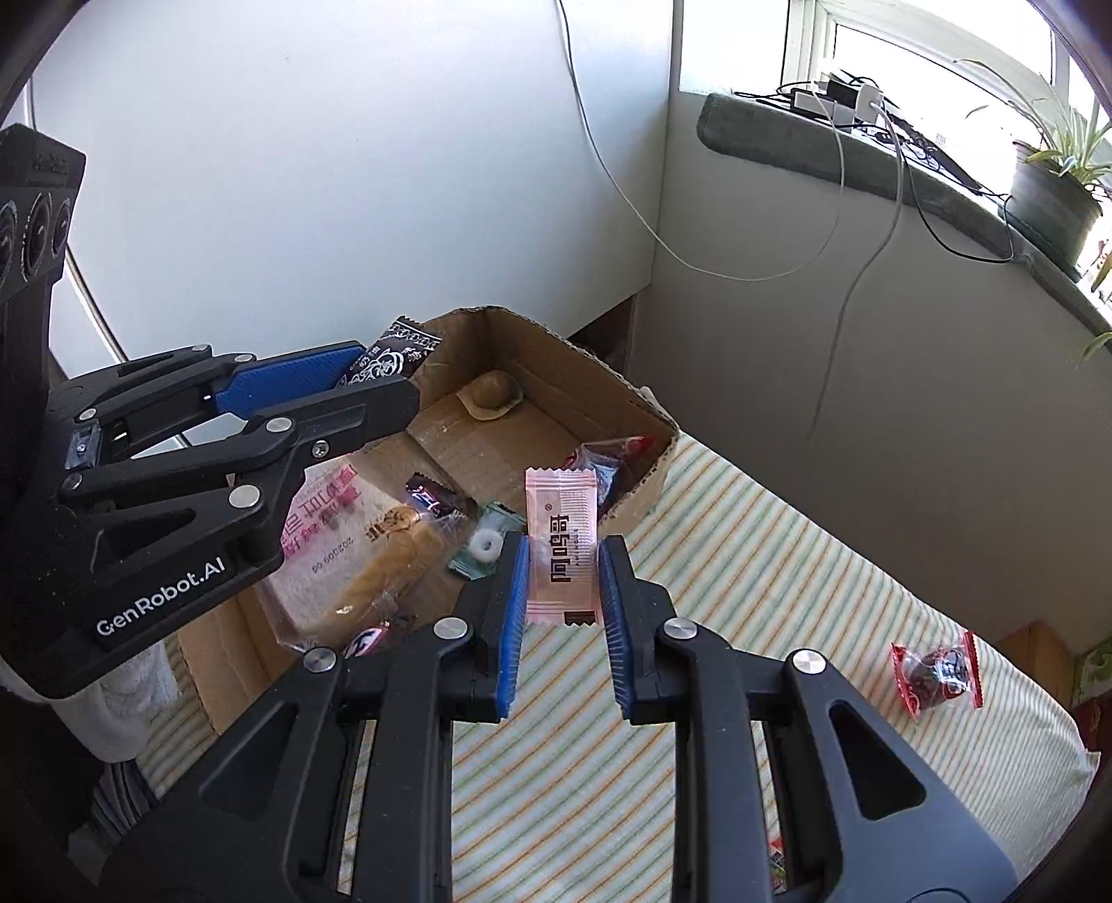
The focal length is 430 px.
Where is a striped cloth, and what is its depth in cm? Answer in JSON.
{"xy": [561, 794], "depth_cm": 14.5}
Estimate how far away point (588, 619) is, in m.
0.12
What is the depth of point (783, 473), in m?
0.62
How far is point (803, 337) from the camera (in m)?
0.48
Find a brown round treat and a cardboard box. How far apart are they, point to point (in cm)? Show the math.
Brown round treat: pixel (492, 390), depth ≈ 28.0 cm
Cardboard box: pixel (577, 399), depth ≈ 25.7 cm
Difference in the image plane ≈ 5.5 cm
Depth difference = 28.0 - 25.7 = 2.3 cm
Total distance = √(difference in the image plane² + depth difference²) = √(5.5² + 2.3²) = 6.0 cm
